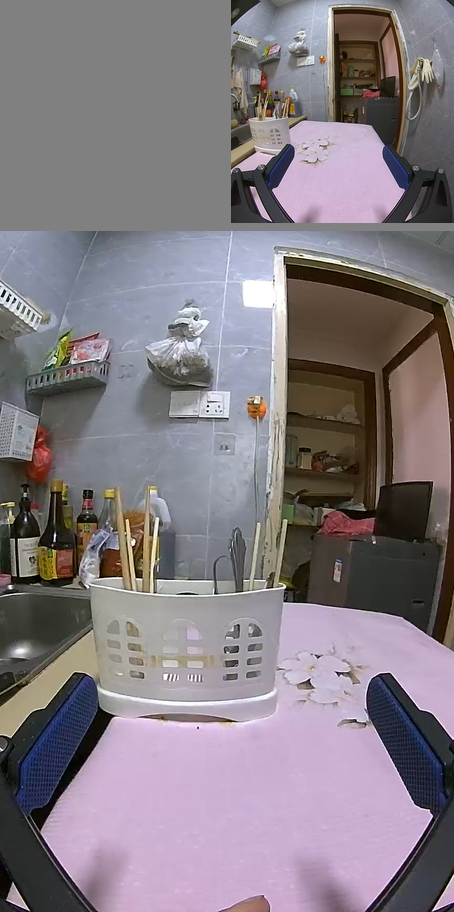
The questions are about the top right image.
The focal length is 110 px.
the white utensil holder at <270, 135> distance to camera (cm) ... 28
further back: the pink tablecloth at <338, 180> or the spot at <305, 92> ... spot at <305, 92>
